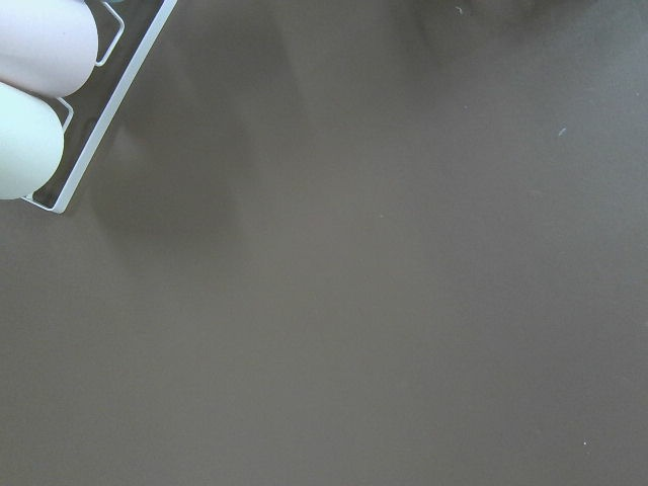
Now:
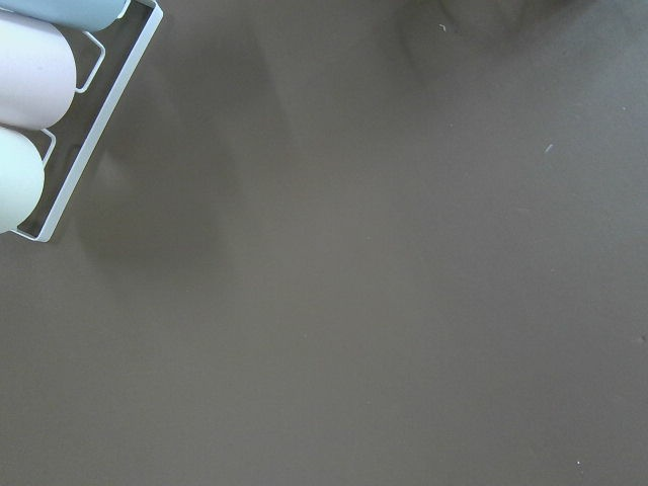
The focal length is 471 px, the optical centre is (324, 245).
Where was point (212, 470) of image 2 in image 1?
[221, 442]
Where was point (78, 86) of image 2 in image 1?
[97, 59]
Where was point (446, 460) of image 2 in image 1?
[454, 437]
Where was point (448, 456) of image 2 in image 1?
[456, 433]
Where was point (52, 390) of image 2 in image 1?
[63, 360]
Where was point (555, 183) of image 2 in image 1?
[568, 166]
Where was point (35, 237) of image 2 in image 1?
[50, 208]
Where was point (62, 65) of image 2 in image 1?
[85, 32]
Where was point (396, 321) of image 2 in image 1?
[407, 299]
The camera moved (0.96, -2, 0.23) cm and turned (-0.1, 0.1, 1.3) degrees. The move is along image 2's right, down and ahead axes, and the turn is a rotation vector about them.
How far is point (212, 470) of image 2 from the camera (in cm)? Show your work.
In image 1: (221, 442)
Lens distortion: small
Without the rotation = (221, 442) rotated by (0.1, -0.1, -1.3) degrees = (225, 443)
Disparity in y = 443 − 470 = -27 px
Pixels from centre = 443 − 245 = 198 px
Depth = (focal length × move down − pixels from centre × move ahead) / disparity = (471 × (-2) − 198 × 0.23) / (-27) = (-942 − 45.54) / (-27) = -987.54 / (-27) = 36.6 cm
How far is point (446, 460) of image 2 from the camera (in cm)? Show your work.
In image 1: (454, 437)
Lens distortion: small
Without the rotation = (454, 437) rotated by (0.1, -0.1, -1.3) degrees = (457, 433)
Disparity in y = 433 − 460 = -27 px
Pixels from centre = 433 − 245 = 188 px
Depth = (focal length × move down − pixels from centre × move ahead) / disparity = (471 × (-2) − 188 × 0.23) / (-27) = (-942 − 43.24) / (-27) = -985.24 / (-27) = 36.5 cm
